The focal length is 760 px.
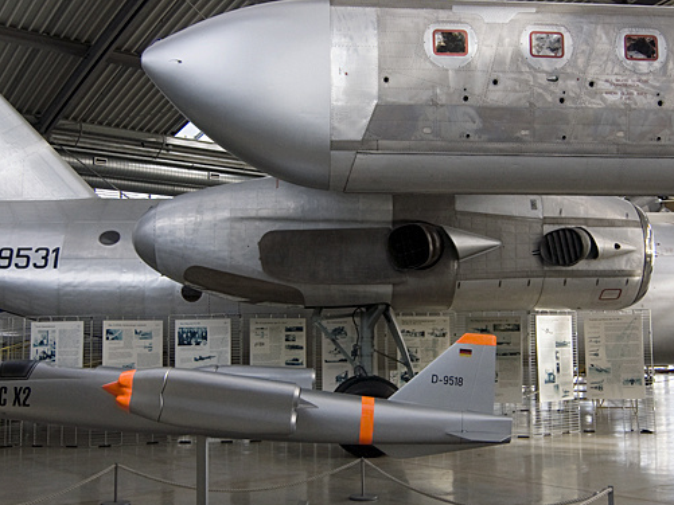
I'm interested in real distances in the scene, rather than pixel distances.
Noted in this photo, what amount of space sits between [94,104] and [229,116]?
1622cm

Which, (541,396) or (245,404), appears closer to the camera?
(245,404)

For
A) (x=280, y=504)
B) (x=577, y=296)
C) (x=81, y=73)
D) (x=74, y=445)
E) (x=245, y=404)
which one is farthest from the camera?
(x=81, y=73)

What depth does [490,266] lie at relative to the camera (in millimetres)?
10411

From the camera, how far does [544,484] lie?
9292mm

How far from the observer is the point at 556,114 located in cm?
748

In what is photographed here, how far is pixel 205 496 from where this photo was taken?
7071mm

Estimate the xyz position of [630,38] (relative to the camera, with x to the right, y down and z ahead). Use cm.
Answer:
(300, -219, 758)

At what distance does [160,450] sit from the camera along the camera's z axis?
1334 cm

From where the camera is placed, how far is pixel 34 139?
41.2 ft

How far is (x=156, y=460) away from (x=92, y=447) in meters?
2.50

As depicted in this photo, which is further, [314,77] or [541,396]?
[541,396]

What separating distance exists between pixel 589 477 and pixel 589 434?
4844 mm

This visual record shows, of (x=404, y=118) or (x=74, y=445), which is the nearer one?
(x=404, y=118)

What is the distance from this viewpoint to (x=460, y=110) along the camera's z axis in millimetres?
7460

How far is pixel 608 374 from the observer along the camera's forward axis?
13125 mm

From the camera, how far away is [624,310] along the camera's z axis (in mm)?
12279

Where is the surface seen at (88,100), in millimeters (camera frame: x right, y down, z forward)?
(-7049, -4342, 21869)

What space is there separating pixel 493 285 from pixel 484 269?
0.35 meters

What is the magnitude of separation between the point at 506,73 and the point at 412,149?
4.03ft

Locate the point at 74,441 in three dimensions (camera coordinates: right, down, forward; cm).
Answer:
(-495, 358, 1454)

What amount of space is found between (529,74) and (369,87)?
5.34ft

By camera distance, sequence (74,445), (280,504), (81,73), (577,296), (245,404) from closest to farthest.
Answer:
(245,404) < (280,504) < (577,296) < (74,445) < (81,73)
